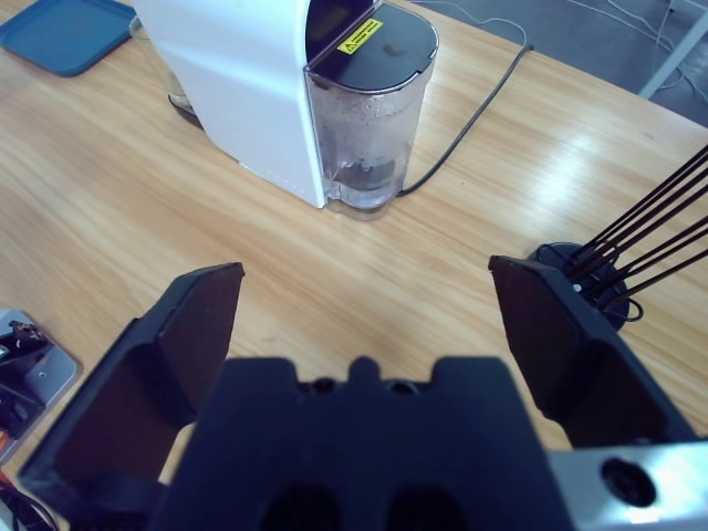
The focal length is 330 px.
Of the rod stand seen at [599, 272] and the machine seen at [239, 79], the lower depth value goes to the machine.
The straight-line distance between point [68, 332] and the rod stand seen at [599, 272] is 546mm.
The camera sees point [68, 332] at a depth of 323mm.
Relative to the camera, point [247, 298] sits at a depth of 341mm.
